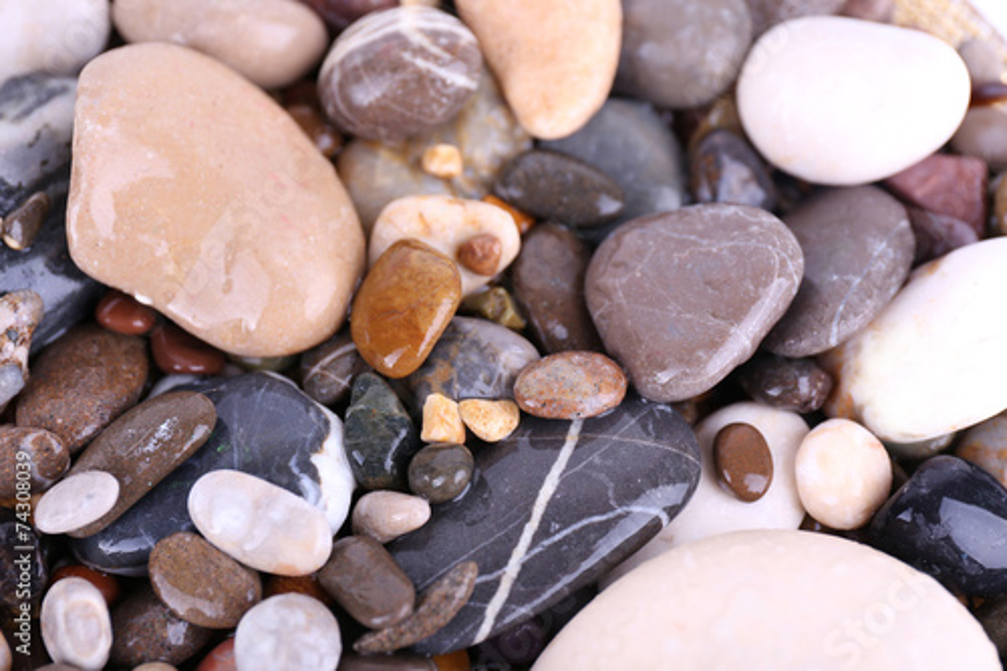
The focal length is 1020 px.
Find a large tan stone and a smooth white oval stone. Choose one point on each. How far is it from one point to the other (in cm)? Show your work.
Large tan stone: pixel (208, 202), depth ≈ 14.2 cm
Smooth white oval stone: pixel (772, 611), depth ≈ 12.7 cm
Gap across the image ≈ 9.1 cm
Depth gap = 14.2 - 12.7 = 1.5 cm
Distance = √(gap across the image² + depth gap²) = √(9.1² + 1.5²) = 9.2 cm
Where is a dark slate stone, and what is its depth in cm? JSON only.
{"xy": [554, 514], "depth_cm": 13.8}
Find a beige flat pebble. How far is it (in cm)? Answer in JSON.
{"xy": [446, 230], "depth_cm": 15.3}
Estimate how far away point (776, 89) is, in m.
0.160
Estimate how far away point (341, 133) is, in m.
0.163
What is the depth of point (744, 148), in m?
0.165
